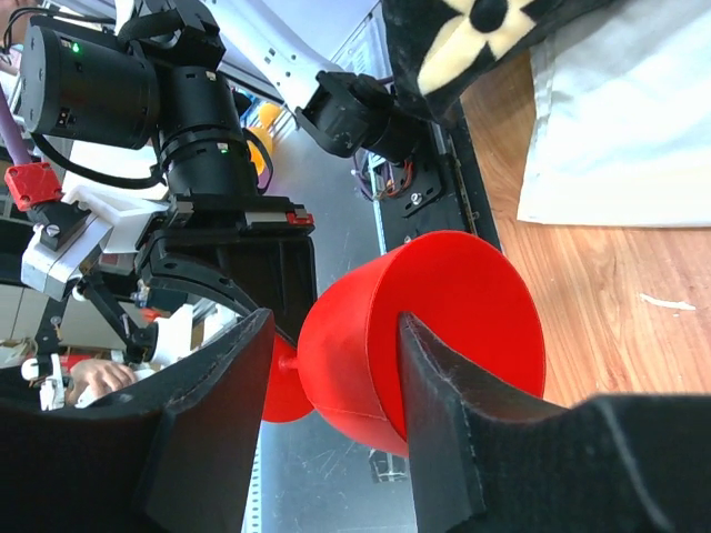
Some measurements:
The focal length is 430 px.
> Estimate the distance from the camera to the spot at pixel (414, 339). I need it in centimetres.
11.4 cm
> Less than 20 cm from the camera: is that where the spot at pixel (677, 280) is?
No
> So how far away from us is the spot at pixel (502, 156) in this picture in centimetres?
44.0 cm
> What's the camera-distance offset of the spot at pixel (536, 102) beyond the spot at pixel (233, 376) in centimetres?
29.0 cm
